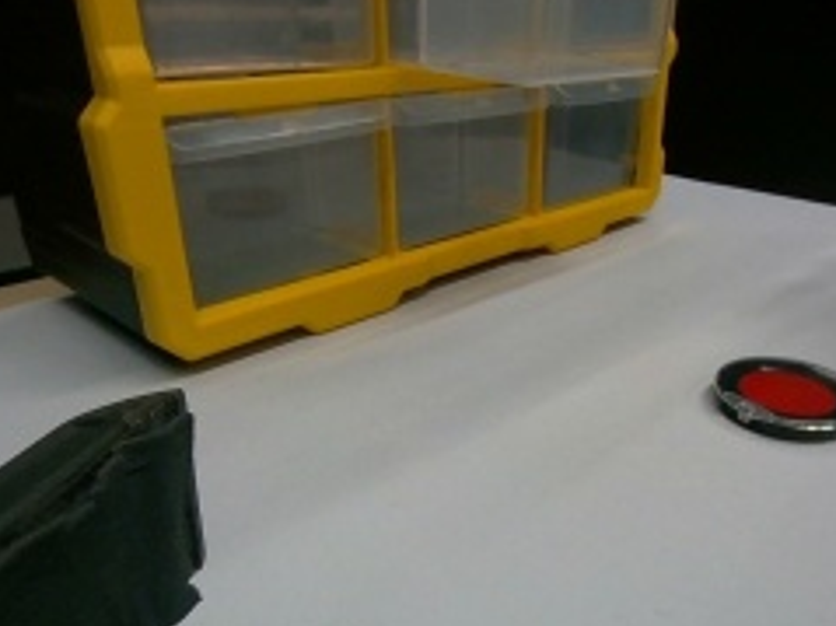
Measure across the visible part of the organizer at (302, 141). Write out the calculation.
Real size ≈ 41.0 cm
Edge pixels: (15, 167), (662, 167)
Apparent size = 662 - 15 = 647 px
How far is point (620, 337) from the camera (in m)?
0.388
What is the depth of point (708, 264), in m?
0.493
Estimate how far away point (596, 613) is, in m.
0.215
